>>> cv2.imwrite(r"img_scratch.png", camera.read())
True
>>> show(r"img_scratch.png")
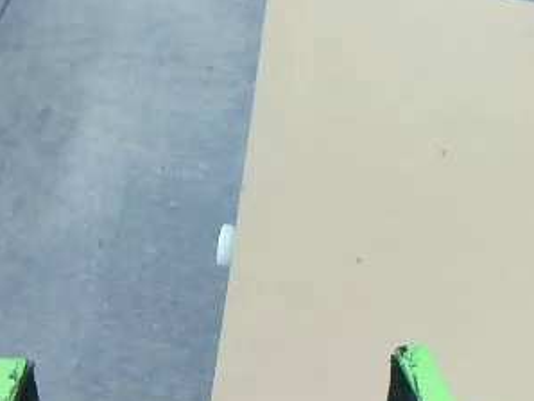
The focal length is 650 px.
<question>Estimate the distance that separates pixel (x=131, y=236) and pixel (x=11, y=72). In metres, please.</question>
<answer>0.55</answer>
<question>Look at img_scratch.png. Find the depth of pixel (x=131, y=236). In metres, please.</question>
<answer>1.37</answer>
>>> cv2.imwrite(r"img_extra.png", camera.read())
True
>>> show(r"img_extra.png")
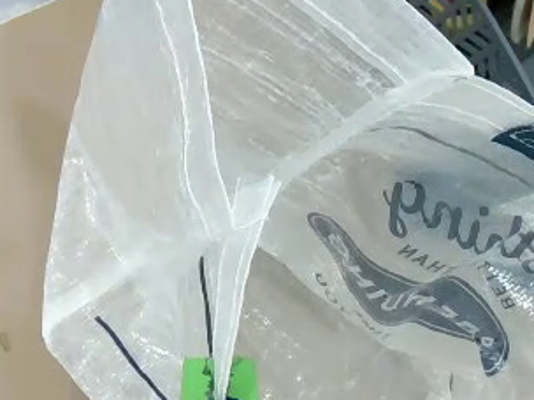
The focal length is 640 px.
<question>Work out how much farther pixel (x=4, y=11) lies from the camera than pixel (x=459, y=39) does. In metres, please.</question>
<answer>0.90</answer>
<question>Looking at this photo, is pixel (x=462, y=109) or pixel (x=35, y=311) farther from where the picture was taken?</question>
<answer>pixel (x=35, y=311)</answer>
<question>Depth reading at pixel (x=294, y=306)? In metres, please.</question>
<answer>0.41</answer>
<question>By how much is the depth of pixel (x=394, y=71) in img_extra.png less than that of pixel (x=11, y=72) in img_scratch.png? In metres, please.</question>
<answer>1.32</answer>
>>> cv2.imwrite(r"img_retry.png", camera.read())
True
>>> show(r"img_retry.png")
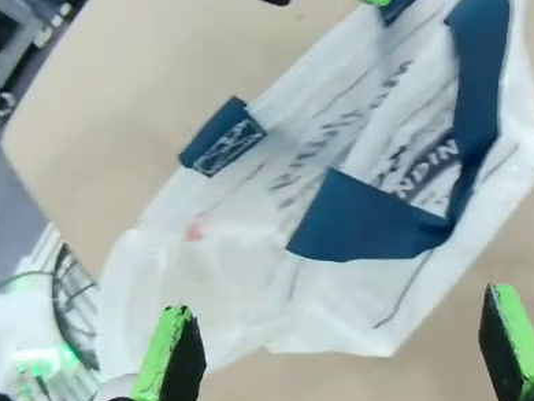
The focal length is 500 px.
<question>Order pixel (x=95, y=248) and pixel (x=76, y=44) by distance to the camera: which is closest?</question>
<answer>pixel (x=95, y=248)</answer>
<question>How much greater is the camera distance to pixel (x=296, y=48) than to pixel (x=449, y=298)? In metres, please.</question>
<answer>0.14</answer>
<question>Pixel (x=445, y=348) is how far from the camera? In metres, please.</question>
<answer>0.42</answer>
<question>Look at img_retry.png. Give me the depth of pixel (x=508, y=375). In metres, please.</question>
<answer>0.10</answer>
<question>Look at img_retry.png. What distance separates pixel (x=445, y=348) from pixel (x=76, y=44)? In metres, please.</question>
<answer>0.70</answer>
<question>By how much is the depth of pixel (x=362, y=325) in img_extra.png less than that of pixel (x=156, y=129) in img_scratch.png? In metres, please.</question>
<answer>1.04</answer>
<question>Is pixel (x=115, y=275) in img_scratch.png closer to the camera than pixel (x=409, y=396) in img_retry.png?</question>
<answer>no</answer>
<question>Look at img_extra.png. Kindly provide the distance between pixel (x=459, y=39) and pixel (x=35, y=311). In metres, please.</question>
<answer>0.30</answer>
